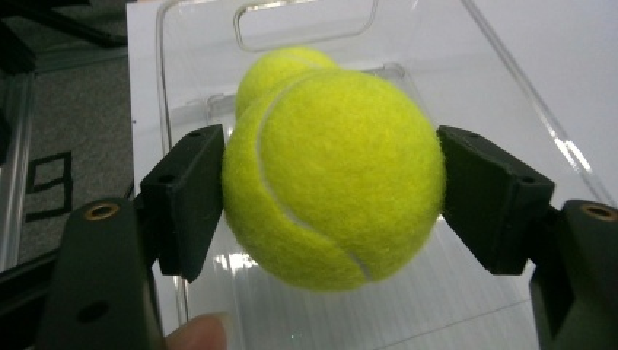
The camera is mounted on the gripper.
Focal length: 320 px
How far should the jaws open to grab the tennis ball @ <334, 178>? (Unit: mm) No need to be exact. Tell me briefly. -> Approximately 68 mm.
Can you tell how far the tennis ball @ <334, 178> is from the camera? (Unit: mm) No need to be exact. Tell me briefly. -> I'd estimate 84 mm.
